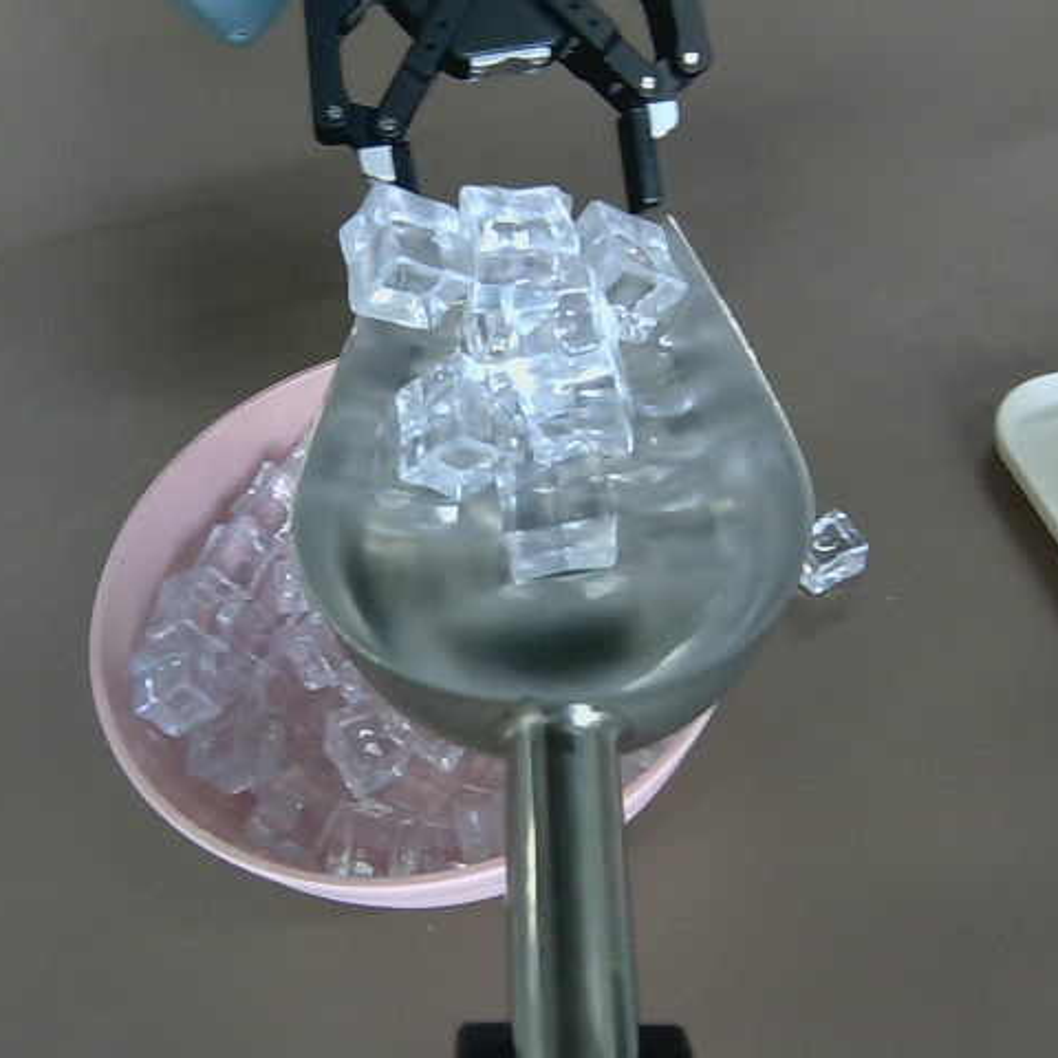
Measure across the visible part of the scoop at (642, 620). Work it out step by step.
True size ≈ 6.8 cm
Edges: (422, 720), (804, 547)
Size in the image = √((804 - 422)² + (720 - 547)²) = 419 px
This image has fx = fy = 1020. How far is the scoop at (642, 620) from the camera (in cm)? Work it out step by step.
Distance = focal length · true size / size in the image = 1020 · 6.8 / 419 = 16.6 cm
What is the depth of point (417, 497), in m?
0.18
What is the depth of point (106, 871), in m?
0.36
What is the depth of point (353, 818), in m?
0.32
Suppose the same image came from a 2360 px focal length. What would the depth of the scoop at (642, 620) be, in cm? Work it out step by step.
Distance = focal length · true size / size in the image = 2360 · 6.8 / 419 = 38.3 cm
